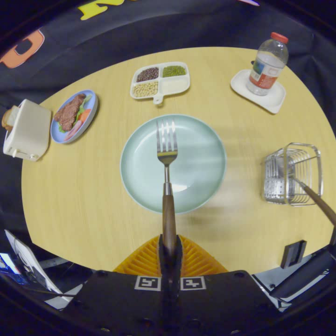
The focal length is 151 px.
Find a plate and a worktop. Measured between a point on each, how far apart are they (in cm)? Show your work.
Plate: at (195, 140), depth: about 28.9 cm
Worktop: at (83, 210), depth: about 30.5 cm
Difference in the image plane: about 32.0 cm
Depth difference = 30.5 - 28.9 = 1.6 cm
Straight-line distance = sqrt(difference in the image plane^2 + depth difference^2) = sqrt(32.0^2 + 1.6^2) = 32.0 cm
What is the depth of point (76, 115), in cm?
34.5
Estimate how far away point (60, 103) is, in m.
0.421
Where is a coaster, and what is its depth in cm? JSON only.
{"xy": [274, 100], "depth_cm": 27.7}
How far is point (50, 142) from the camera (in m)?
0.375
